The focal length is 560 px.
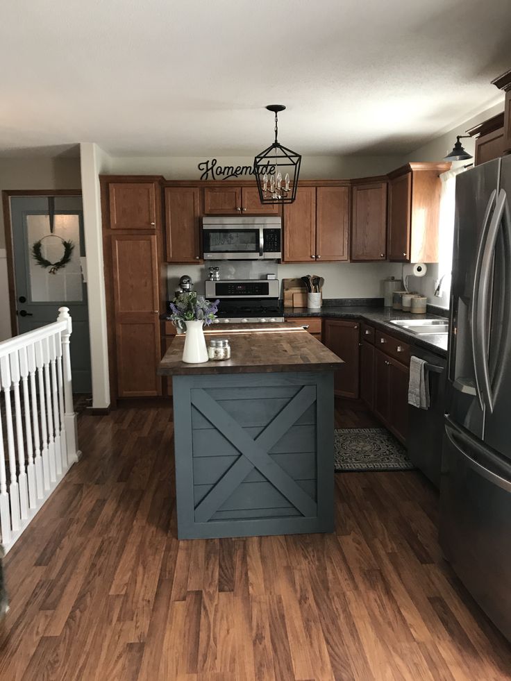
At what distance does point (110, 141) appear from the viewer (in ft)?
16.4

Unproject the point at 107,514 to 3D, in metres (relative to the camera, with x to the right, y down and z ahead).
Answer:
(-0.84, 0.99, 3.20)

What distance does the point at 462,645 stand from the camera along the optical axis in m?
2.06

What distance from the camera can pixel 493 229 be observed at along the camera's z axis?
202 cm

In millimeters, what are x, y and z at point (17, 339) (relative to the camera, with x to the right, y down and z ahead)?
(-1269, -7, 2998)

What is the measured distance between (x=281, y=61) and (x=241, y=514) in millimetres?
2416

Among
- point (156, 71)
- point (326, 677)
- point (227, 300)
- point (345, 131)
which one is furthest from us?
point (227, 300)

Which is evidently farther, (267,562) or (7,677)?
(267,562)

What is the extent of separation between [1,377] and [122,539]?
1.03 metres

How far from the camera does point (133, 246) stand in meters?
5.37

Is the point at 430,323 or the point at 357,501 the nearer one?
the point at 357,501

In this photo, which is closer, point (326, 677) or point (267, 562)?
point (326, 677)

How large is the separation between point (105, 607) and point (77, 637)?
0.64ft

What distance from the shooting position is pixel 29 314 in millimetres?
6008

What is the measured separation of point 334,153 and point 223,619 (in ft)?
15.6

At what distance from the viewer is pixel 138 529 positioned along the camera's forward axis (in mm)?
3014

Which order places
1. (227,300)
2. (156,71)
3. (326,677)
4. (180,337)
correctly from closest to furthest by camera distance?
(326,677) < (156,71) < (180,337) < (227,300)

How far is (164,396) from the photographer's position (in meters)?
5.58

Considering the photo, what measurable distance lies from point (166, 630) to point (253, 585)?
0.45 m

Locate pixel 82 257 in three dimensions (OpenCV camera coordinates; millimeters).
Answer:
(-1815, -873, 5887)

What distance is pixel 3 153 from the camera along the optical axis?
5.44 metres

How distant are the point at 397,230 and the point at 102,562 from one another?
12.5 feet

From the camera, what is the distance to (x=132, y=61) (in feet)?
9.81
